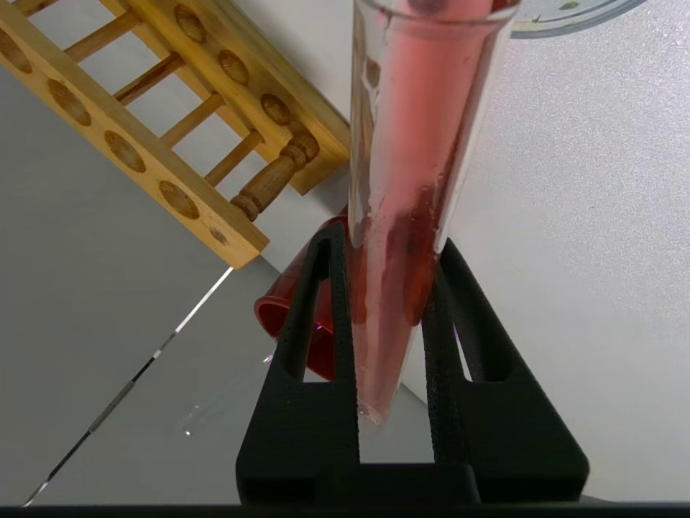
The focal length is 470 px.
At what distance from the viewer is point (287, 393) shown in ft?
0.263

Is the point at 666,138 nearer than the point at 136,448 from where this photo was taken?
Yes

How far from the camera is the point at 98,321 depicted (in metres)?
0.371

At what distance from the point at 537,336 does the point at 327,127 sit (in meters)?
0.184

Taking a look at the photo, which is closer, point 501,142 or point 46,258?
point 501,142

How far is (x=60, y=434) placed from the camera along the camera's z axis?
34.6 cm

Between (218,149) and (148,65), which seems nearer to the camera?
(148,65)

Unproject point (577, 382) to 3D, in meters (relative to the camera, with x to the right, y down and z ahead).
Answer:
(0.155, 0.082, 0.309)

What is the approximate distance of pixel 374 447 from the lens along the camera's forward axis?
1.523 feet

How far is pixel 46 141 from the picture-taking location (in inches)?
14.77

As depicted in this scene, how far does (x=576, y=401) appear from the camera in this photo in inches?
12.87

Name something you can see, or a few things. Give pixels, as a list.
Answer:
- slim red-pigment glass tube (408,187)

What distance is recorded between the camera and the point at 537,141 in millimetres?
190

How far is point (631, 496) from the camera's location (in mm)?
400

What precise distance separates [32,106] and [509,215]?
0.381 metres

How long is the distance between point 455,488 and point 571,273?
20.3cm

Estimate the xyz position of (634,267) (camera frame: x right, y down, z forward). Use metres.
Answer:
(0.133, 0.004, 0.212)

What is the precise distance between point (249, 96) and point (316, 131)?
0.043m
